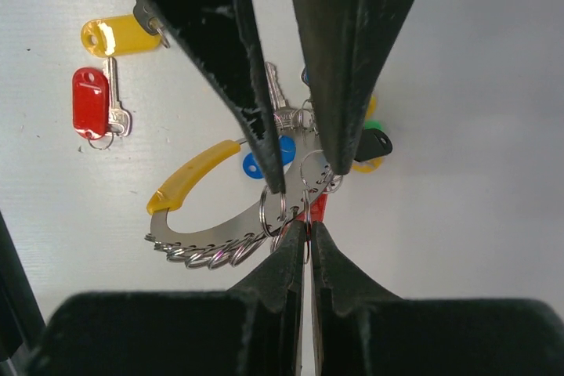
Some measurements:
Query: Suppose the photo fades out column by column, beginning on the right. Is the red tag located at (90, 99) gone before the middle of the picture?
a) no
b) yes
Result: a
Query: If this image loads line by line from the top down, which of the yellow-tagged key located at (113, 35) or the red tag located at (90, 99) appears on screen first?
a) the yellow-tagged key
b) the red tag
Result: a
